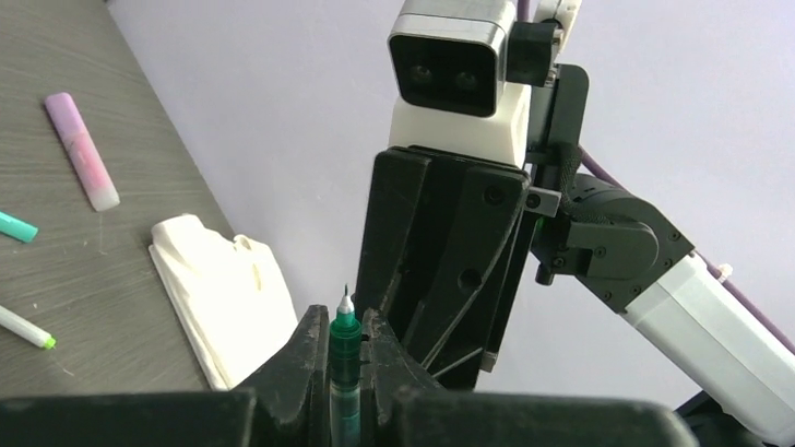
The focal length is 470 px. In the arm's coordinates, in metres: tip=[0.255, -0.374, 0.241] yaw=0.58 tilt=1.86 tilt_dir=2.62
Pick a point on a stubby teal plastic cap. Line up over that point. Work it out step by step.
Stubby teal plastic cap: pixel (1, 223)
Where the gripper would land: below the image
Gap right in the image ≈ -0.119 m
Gap up in the image ≈ 0.175 m
Image right, in the arm's axes = (cos(yaw), sin(yaw)) = (cos(0.58), sin(0.58)) = (0.836, 0.548)
Image up, in the arm's axes = (-sin(yaw), cos(yaw)) = (-0.548, 0.836)
Move = gap right × image right + gap up × image up = -0.119 × (0.836, 0.548) + 0.175 × (-0.548, 0.836) = (-0.195, 0.081) m
New position = tip + move = (0.255, -0.374) + (-0.195, 0.081) = (0.060, -0.293) m
Length of the move = √((-0.195)² + 0.081²) = 0.211 m
Already lined up (within 0.02 m)? 0.211 ≥ 0.02, so no
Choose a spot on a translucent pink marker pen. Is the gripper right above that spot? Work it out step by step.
Translucent pink marker pen: pixel (59, 103)
Where the gripper would land: below the image
Gap right in the image ≈ -0.200 m
Gap up in the image ≈ 0.317 m
Image right, in the arm's axes = (cos(yaw), sin(yaw)) = (cos(0.58), sin(0.58)) = (0.836, 0.548)
Image up, in the arm's axes = (-sin(yaw), cos(yaw)) = (-0.548, 0.836)
Move = gap right × image right + gap up × image up = -0.200 × (0.836, 0.548) + 0.317 × (-0.548, 0.836) = (-0.341, 0.155) m
New position = tip + move = (0.255, -0.374) + (-0.341, 0.155) = (-0.086, -0.219) m
Length of the move = √((-0.341)² + 0.155²) = 0.375 m
Lined up (within 0.02 m)? 0.375 ≥ 0.02, so no
